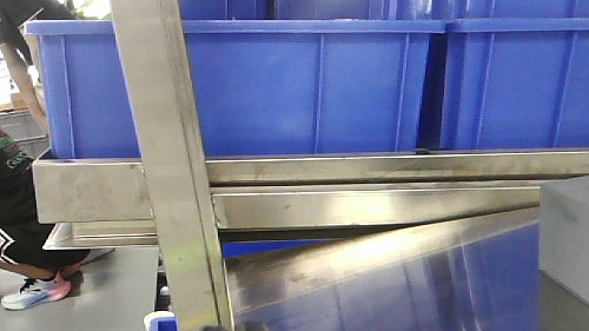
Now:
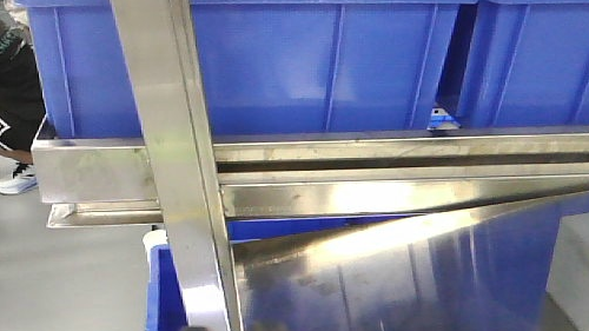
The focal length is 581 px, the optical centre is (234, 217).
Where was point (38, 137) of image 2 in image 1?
[40, 160]
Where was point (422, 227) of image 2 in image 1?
[412, 234]
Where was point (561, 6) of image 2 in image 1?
[523, 35]
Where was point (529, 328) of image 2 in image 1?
[524, 292]
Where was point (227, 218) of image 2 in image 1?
[220, 230]
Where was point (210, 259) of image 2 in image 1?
[202, 269]
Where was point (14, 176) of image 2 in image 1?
[21, 291]
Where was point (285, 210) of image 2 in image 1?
[276, 221]
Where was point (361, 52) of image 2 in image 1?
[342, 81]
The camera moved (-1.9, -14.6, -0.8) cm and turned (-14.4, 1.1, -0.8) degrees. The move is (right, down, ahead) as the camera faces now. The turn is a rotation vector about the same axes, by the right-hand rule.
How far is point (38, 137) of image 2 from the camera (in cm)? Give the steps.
Same point in image 1: (40, 160)
Lens distortion: small
Without the rotation = (40, 160) rotated by (14.4, -1.1, 0.8) degrees = (17, 1)
Parallax in y = 1 - 137 = -136 px
Pixels from centre = 1 - 217 = -216 px
Depth = (focal length · move down - pixels from centre · move ahead) / parallax = (581 · (-14.6) - (-216) · (-0.8)) / (-136) = (-8482.6 - 172.8) / (-136) = -8655.4 / (-136) = 63.6 cm
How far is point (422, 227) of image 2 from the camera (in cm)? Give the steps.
Same point in image 1: (412, 234)
Lens distortion: small
Without the rotation = (412, 234) rotated by (14.4, -1.1, 0.8) degrees = (405, 89)
Parallax in y = 89 - 227 = -138 px
Pixels from centre = 89 - 217 = -128 px
Depth = (focal length · move down - pixels from centre · move ahead) / parallax = (581 · (-14.6) - (-128) · (-0.8)) / (-138) = (-8482.6 - 102.4) / (-138) = -8585 / (-138) = 62.2 cm
